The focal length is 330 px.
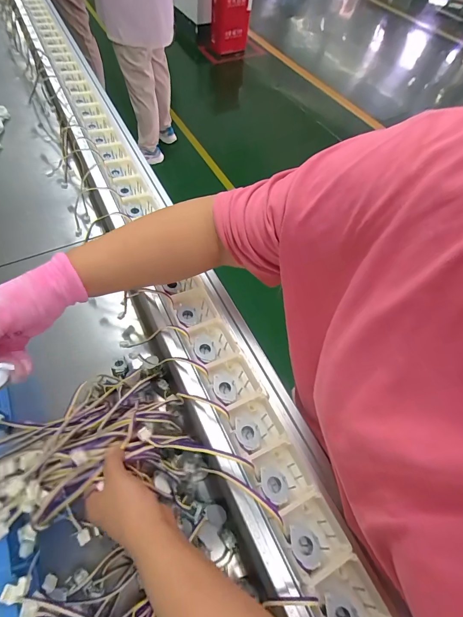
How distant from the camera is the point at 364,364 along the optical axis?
0.248 metres

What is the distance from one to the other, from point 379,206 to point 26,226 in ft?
3.270

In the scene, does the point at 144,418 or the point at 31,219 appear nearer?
the point at 144,418

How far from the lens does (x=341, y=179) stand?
9.23 inches

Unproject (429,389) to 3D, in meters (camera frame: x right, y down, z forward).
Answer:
(0.121, 0.049, 0.220)

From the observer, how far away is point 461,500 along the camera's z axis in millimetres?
201

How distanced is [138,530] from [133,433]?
4.41 inches

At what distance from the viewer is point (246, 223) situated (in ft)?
1.023

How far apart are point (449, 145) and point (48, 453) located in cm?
41.6

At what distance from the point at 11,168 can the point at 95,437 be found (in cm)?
76.8

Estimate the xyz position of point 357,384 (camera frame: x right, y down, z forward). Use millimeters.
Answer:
(90, 54, 253)

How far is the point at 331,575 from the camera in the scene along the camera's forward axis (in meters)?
0.298

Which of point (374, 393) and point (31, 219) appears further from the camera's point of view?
point (31, 219)

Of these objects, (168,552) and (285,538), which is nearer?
(168,552)

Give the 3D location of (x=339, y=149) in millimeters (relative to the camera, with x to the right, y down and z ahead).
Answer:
(82, -123, 256)

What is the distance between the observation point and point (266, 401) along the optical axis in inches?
14.59

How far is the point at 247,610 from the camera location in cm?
24.7

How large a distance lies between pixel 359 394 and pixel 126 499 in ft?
0.746

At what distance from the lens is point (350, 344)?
9.98 inches

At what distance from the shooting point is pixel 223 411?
0.341m

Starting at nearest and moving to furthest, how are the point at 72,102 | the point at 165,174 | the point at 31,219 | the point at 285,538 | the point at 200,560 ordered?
the point at 200,560 < the point at 285,538 < the point at 72,102 < the point at 31,219 < the point at 165,174

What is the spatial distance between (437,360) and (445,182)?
0.105m

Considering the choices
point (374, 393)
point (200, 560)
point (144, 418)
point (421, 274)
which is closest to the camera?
point (421, 274)
